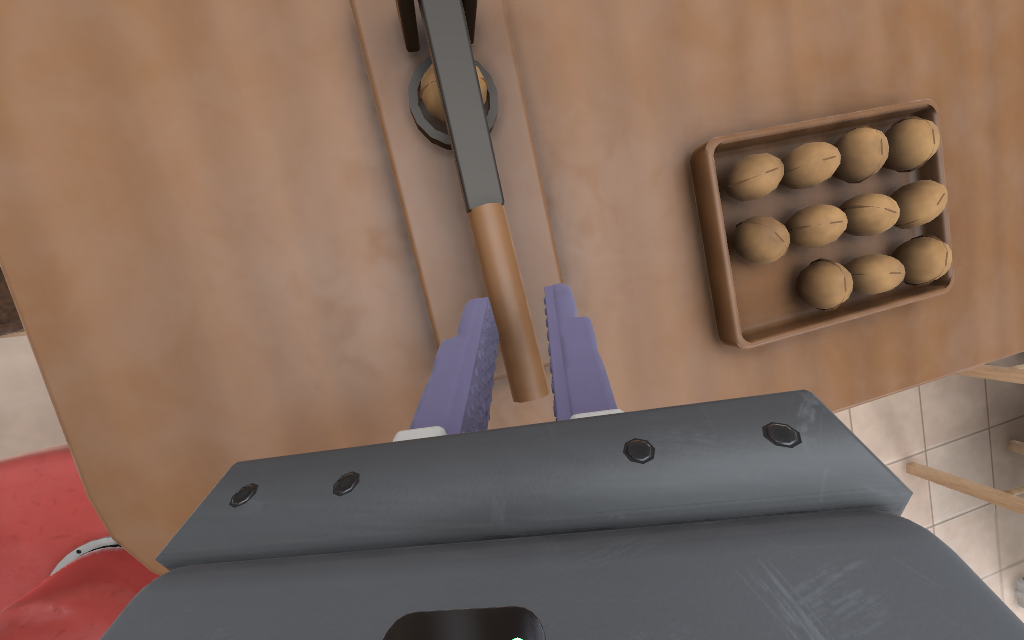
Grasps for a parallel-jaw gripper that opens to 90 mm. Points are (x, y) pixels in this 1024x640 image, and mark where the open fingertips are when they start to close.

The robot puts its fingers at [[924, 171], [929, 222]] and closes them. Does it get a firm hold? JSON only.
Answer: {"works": false, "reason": "too_narrow"}

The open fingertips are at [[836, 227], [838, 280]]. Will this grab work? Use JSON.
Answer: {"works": false, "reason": "too_narrow"}

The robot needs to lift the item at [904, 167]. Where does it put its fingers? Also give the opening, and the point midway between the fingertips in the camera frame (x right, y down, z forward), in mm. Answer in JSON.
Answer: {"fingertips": [[797, 102], [805, 161]], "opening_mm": 43, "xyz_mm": [217, -141, 269]}

